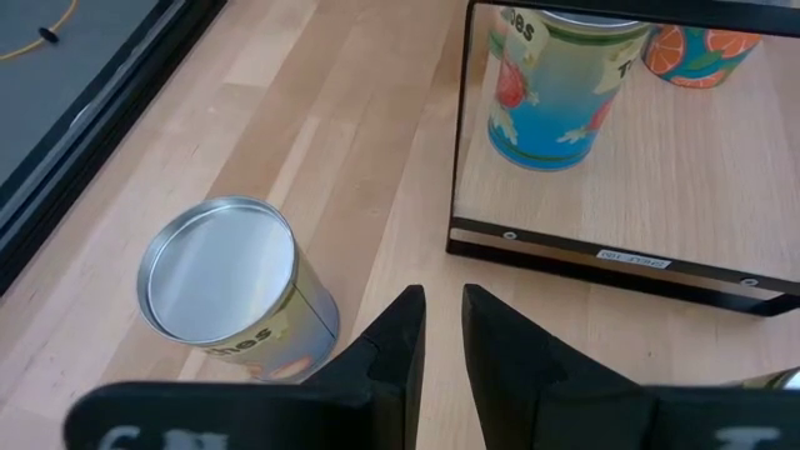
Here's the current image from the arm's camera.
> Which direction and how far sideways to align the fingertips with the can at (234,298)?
Left by 0.080 m
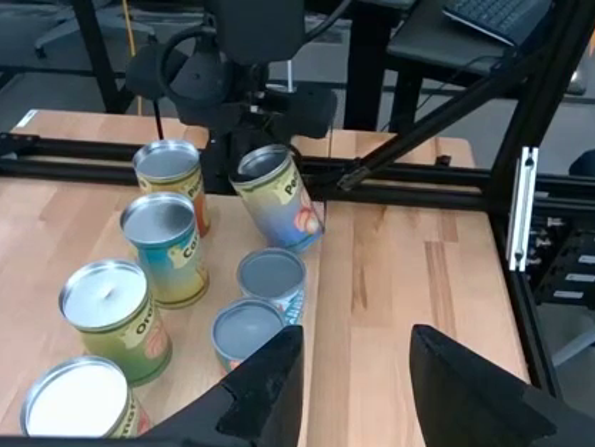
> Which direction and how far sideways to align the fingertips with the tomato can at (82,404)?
Left by 0.162 m
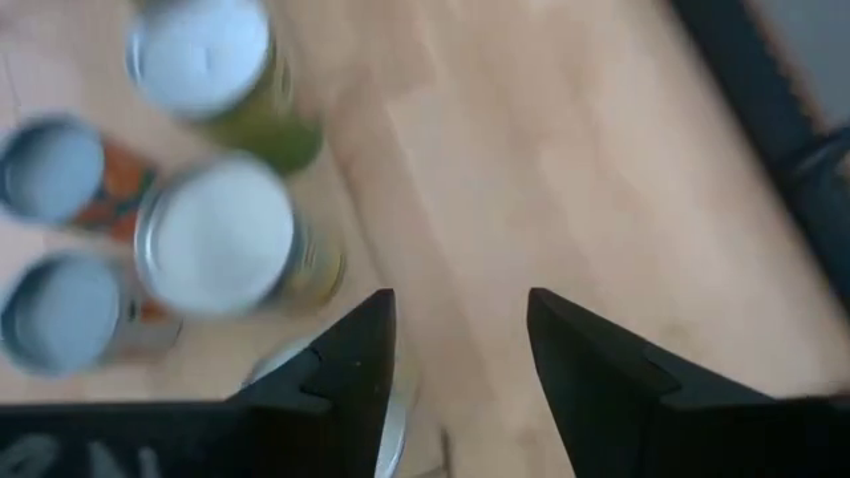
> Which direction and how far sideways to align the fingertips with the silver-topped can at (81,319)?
Left by 0.189 m
